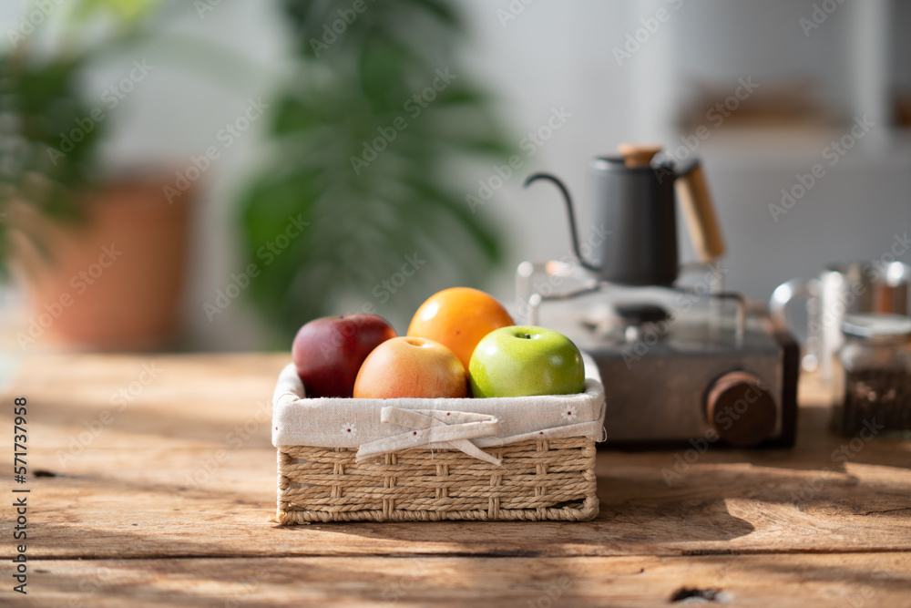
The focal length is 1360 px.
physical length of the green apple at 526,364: 8.0 centimeters
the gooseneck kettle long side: 16.8 centimeters
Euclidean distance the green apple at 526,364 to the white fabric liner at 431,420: 7.8 centimeters
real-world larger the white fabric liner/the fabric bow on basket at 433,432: the white fabric liner
